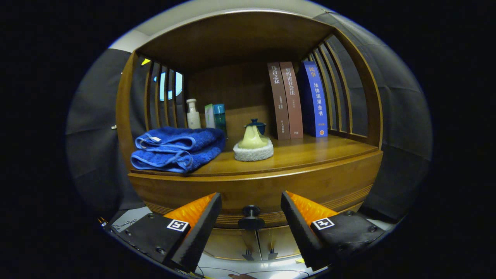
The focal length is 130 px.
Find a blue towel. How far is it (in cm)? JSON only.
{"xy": [176, 149], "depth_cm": 18.3}
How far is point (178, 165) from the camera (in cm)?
17.4
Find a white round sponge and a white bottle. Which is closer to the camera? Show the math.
White round sponge: at (245, 154), depth ≈ 20.4 cm
White bottle: at (193, 114), depth ≈ 38.1 cm
Depths: 20.4 < 38.1
Answer: white round sponge
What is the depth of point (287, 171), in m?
0.162
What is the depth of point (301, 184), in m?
0.153
